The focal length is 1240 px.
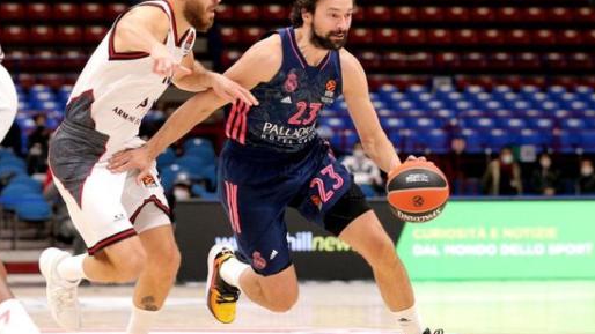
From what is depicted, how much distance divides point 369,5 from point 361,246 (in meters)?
19.0

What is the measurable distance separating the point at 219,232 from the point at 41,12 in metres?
10.5

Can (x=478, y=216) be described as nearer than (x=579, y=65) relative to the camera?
Yes

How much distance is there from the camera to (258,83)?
5792 mm

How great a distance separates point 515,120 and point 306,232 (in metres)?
7.40

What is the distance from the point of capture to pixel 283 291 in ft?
19.9

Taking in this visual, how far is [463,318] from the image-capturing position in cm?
906

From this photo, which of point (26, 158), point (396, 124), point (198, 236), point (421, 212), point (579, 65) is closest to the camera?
point (421, 212)

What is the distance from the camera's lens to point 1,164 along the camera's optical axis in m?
15.3

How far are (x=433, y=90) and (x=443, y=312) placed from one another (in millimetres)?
12255

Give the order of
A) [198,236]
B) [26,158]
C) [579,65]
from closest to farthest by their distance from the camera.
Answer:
1. [198,236]
2. [26,158]
3. [579,65]

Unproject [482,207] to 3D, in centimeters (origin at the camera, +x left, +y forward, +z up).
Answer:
(-204, 1376, -45)

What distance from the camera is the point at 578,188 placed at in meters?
17.2

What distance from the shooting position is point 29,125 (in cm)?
1759

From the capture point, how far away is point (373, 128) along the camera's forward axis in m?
5.96

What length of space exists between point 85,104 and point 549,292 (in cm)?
749

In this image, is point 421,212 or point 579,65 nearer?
point 421,212

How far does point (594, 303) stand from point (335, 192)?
5.38 m

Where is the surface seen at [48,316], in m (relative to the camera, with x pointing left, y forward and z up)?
(1.87, 9.26, -1.12)

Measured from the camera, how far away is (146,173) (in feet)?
18.2

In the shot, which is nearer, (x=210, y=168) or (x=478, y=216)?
(x=478, y=216)

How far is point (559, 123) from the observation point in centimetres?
1994

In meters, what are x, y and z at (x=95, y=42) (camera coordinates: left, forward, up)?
(3.54, 21.71, 2.19)
